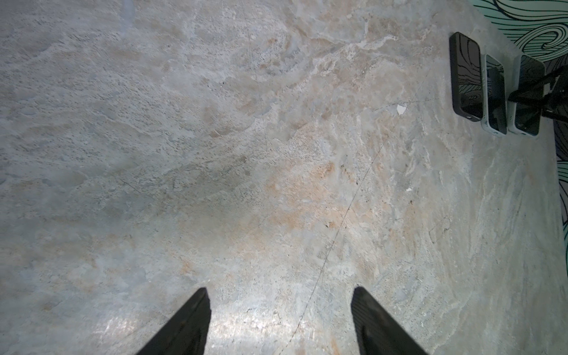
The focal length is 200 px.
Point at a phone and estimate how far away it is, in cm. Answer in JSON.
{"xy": [464, 48], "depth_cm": 36.9}
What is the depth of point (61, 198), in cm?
14.5
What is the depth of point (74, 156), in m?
0.150
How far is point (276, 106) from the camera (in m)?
0.220
